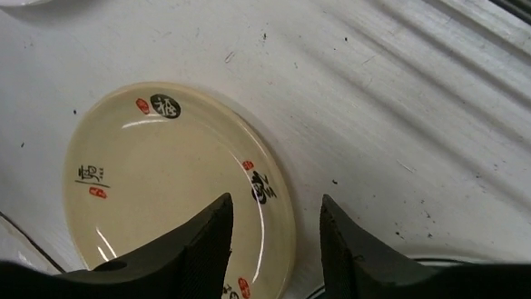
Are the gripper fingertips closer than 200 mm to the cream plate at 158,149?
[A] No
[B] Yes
[B] Yes
